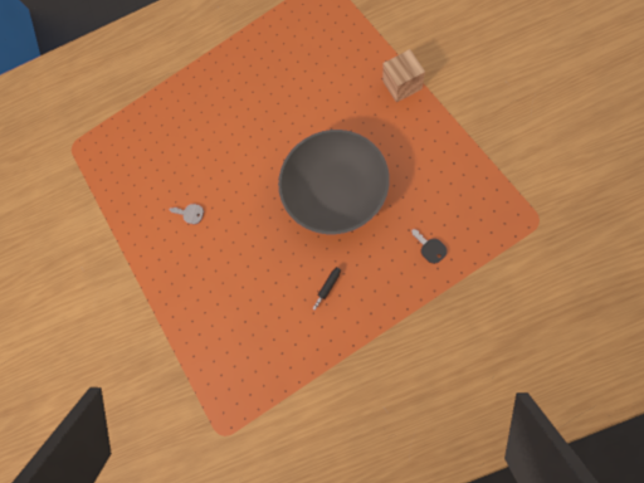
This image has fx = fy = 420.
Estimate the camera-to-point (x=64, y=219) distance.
0.491 m
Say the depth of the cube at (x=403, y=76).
0.442 m
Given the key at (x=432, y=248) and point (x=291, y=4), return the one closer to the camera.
The key at (x=432, y=248)
